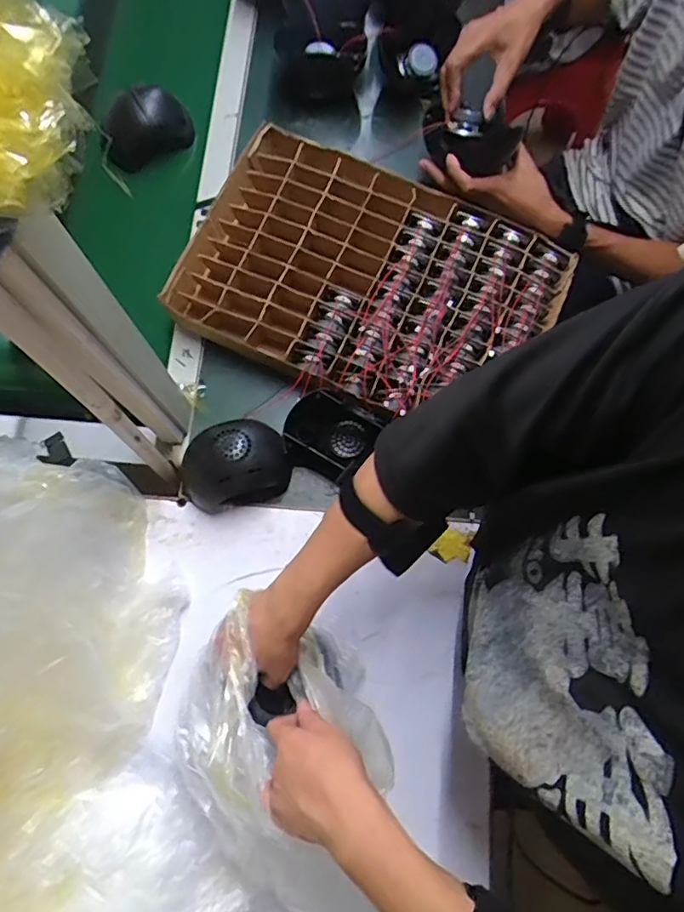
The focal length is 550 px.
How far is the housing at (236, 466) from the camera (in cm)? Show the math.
Edge pixels: (180, 468), (292, 468)
True size: about 13.3 cm
Size in the image = 292 - 180 = 112 px
Distance from the camera = focal length * true size / size in the image = 550 * 13.3 / 112 = 65.3 cm
